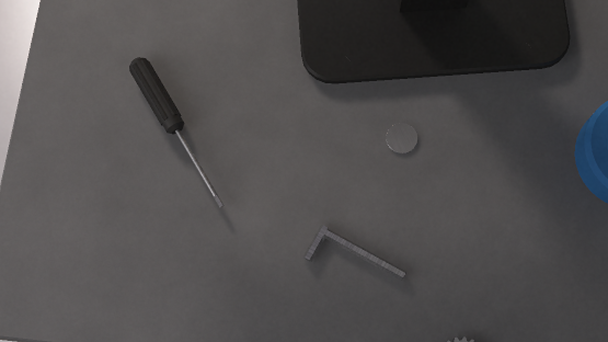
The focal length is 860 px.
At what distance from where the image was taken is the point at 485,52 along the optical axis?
0.695 m

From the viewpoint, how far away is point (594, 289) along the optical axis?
2.135ft

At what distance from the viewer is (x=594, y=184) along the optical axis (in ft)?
2.146

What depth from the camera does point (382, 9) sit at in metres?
0.708

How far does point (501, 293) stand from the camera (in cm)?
65.2

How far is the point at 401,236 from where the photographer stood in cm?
66.7

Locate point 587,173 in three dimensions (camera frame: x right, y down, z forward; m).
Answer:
(0.218, 0.002, 0.655)

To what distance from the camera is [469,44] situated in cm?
69.7

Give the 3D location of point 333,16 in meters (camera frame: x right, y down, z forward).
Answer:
(0.024, -0.125, 0.707)

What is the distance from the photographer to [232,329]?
2.139 ft

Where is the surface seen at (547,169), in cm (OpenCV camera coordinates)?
(19.3, -0.1, 67.7)

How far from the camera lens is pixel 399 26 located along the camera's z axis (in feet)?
2.306
